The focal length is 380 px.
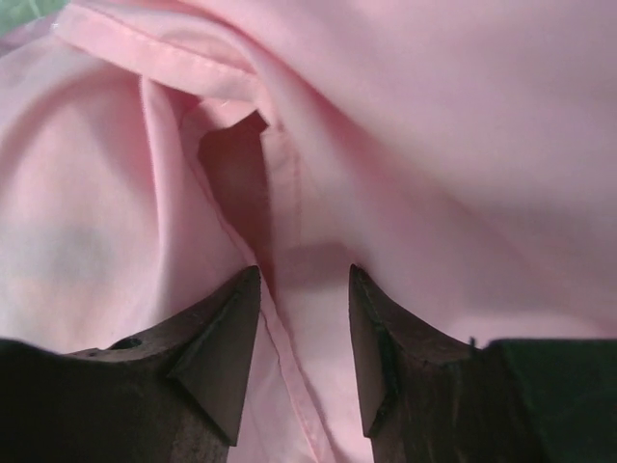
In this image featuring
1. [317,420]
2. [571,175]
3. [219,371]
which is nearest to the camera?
[219,371]

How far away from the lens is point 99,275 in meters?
0.138

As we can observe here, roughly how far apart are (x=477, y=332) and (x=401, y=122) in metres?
0.087

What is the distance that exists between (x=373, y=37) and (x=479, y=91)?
4.1 centimetres

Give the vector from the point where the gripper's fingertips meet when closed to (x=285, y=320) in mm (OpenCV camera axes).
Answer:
(-8, 21, 16)

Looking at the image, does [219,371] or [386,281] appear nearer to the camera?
[219,371]

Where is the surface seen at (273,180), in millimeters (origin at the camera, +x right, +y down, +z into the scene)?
(-17, -19, 149)

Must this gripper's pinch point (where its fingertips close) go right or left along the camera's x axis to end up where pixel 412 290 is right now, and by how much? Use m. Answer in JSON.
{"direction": "right", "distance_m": 0.042}

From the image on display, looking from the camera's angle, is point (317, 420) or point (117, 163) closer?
point (117, 163)

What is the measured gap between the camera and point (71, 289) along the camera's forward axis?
0.140m

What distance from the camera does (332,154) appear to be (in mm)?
133

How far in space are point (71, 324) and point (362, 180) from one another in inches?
4.78

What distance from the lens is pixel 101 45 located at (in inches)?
4.80

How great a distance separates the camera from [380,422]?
0.073 m

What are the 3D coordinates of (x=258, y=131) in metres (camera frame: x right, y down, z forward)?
(-0.022, -0.038, 0.147)

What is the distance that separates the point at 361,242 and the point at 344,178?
25 mm

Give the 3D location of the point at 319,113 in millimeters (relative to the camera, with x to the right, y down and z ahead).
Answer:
(1, -40, 131)

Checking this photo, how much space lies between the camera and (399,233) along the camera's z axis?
0.142 metres

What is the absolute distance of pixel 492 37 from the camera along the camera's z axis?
0.415 ft

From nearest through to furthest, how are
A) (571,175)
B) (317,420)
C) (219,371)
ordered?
(219,371)
(571,175)
(317,420)

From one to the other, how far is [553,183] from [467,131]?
35 mm

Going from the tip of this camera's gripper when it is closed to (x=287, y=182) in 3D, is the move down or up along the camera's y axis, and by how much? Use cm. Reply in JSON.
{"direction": "up", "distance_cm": 3.7}

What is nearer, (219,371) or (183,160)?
(219,371)

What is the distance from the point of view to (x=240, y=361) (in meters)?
0.113

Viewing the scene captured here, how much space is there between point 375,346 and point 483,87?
9.9 cm

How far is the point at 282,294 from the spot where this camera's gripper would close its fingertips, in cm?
1.8

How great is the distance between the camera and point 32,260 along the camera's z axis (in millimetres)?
139
